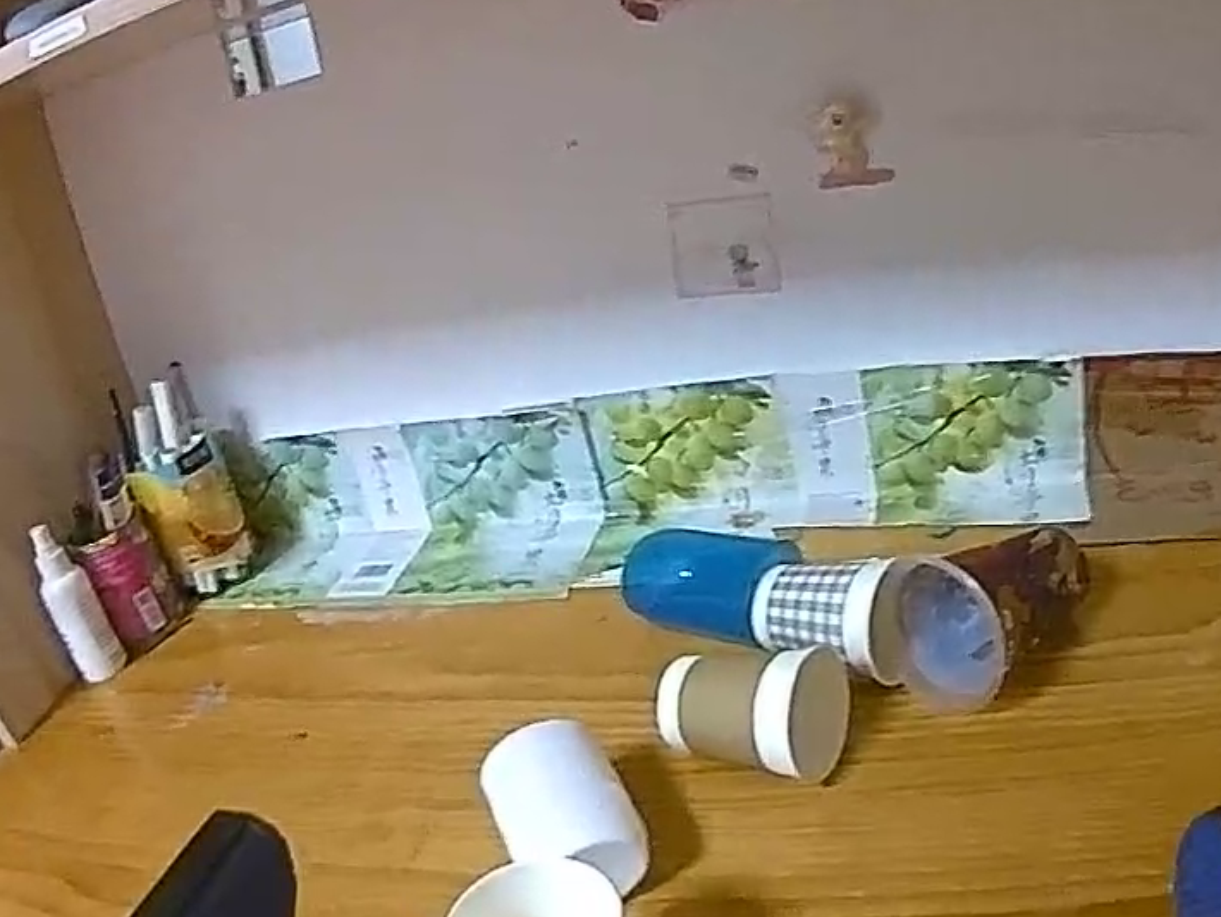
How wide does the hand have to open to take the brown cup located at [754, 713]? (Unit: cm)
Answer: approx. 5.7 centimeters
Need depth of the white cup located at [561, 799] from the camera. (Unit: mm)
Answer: approx. 484 millimeters
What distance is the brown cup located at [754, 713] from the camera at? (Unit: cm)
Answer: approx. 51.7 centimeters
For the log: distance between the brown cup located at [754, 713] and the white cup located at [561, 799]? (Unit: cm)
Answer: approx. 10.4 centimeters
